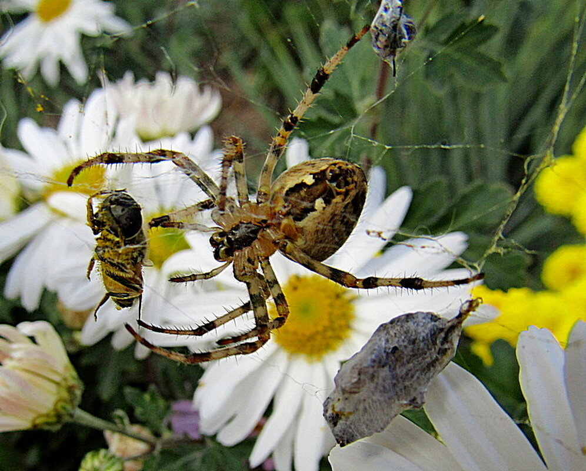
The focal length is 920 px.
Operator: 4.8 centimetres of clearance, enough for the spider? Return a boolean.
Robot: True
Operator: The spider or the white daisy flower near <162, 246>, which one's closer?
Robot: The spider.
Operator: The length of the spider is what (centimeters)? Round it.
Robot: 4 centimetres.
